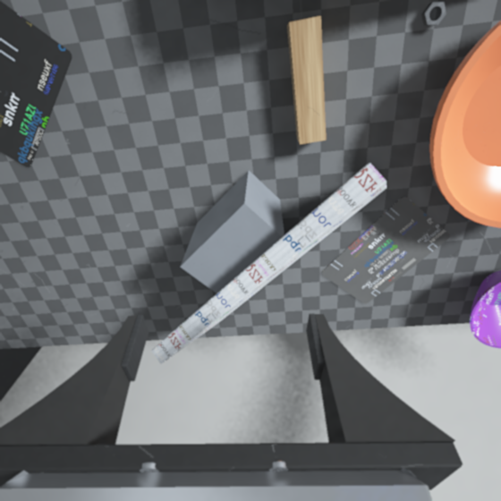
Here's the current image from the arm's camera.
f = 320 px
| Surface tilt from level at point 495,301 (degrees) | 1 |
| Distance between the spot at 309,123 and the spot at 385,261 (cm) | 13 |
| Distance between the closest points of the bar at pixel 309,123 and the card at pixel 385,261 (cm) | 7 |
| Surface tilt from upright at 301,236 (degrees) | 60 |
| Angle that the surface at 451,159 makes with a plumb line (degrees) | 54 |
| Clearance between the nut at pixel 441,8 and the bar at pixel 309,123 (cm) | 6 |
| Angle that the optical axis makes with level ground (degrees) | 59 |
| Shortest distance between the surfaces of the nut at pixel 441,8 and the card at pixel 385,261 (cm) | 10 |
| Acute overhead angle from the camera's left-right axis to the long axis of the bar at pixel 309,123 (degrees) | 81 |
